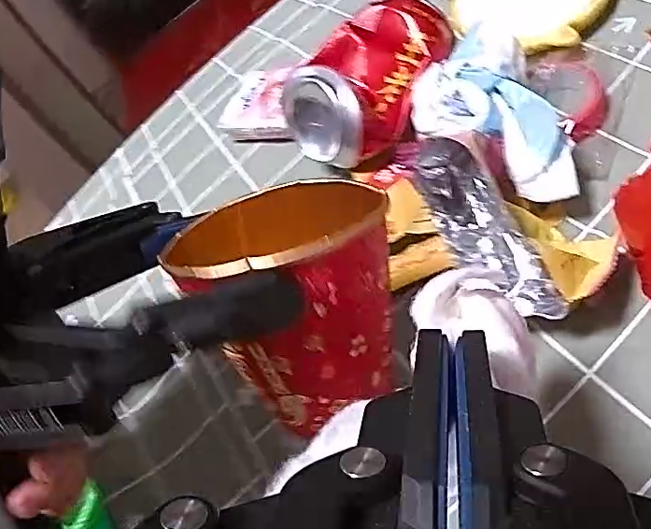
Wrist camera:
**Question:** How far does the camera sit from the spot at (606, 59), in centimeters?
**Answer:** 27

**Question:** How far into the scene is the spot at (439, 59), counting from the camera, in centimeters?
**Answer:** 31

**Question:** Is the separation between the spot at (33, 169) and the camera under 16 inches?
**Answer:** nope

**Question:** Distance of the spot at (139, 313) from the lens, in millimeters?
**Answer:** 161

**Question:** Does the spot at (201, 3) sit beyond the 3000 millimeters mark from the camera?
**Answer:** nope

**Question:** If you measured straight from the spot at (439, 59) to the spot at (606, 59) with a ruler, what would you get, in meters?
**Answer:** 0.10

